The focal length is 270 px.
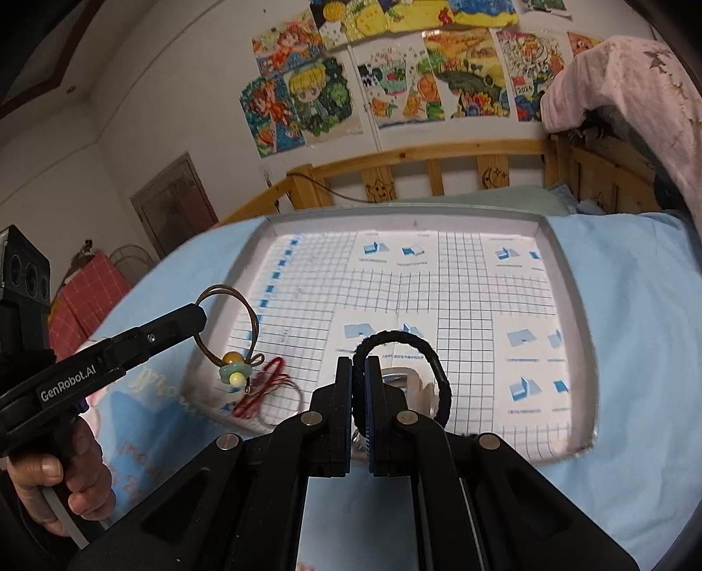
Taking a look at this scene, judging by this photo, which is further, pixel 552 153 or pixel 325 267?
pixel 552 153

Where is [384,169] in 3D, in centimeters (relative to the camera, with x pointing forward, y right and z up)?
(96.1, 12.2, 49.3)

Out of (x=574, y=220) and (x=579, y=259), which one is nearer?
(x=579, y=259)

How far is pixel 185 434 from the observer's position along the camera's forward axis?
0.20m

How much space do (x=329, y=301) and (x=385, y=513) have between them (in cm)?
19.6

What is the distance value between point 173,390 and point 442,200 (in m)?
0.94

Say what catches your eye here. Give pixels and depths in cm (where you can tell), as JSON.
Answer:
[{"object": "grid-lined tray", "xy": [565, 280], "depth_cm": 20.1}, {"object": "red string bracelet", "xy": [263, 386]}, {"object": "black braided hair tie", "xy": [424, 348]}, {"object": "wooden bed rail", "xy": [438, 153], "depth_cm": 85.6}, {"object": "green flower charm", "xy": [234, 373]}, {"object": "clear clip", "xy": [399, 377]}]

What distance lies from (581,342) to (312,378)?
238 millimetres

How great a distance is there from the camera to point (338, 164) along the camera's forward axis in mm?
1002

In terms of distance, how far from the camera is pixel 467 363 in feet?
0.66

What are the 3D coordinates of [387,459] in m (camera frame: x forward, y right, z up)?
(0.066, 0.010, -0.046)

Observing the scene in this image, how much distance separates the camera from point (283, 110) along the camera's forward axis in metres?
0.92

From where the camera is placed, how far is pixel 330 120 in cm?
91.8

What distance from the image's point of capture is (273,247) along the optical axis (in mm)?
343

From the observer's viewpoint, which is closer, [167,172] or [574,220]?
[574,220]

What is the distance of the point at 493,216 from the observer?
10.59 inches

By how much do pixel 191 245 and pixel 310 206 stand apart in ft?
2.44

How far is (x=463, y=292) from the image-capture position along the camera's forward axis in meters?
0.24
